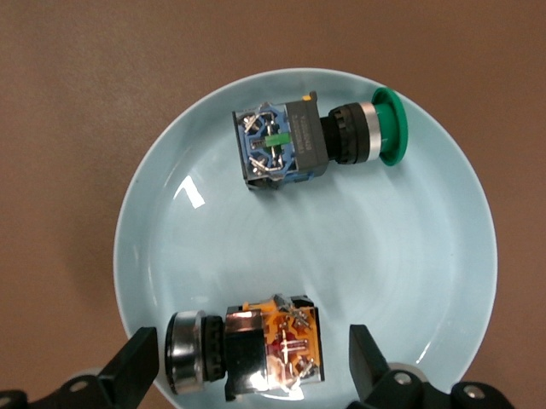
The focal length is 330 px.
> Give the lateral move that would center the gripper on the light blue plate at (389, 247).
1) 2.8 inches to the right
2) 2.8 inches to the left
1
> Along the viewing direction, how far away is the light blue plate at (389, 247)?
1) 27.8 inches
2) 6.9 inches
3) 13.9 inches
2
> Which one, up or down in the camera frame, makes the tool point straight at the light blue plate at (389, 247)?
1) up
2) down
1
